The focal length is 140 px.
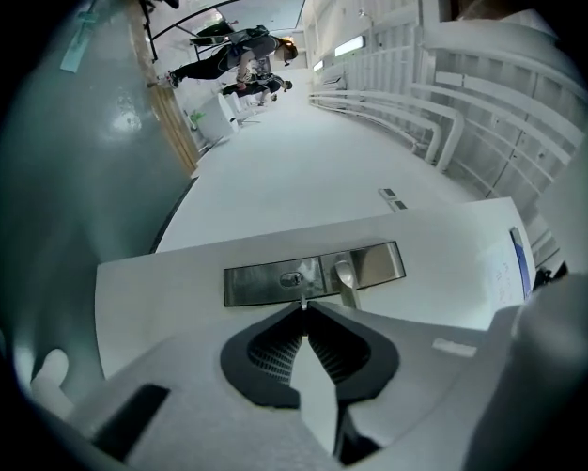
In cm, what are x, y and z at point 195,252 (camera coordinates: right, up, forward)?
(-21.1, -3.6, 27.1)

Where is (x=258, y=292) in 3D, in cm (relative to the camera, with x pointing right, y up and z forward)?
(-5.9, -9.5, 22.3)

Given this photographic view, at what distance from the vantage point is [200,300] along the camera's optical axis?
0.232m

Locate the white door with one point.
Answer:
[446,264]

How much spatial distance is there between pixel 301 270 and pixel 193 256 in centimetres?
23.1

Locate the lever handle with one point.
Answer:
[345,279]

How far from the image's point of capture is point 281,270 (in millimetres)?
231

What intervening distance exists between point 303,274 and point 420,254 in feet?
0.785

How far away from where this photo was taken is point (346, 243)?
24.5cm

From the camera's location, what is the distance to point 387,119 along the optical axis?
129.5 cm

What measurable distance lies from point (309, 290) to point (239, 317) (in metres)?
0.130

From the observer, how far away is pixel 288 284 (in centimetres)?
22.3

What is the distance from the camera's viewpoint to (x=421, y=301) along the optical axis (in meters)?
0.196

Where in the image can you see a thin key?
(303, 302)

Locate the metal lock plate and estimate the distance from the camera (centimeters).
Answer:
(315, 274), 22.4 centimeters

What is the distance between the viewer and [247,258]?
25.0 centimetres

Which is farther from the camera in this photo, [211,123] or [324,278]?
[211,123]

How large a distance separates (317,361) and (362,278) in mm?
157

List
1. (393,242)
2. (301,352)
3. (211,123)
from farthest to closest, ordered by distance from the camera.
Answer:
(211,123) → (393,242) → (301,352)

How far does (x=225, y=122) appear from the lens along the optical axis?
5.685ft

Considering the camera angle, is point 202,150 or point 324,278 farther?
point 202,150
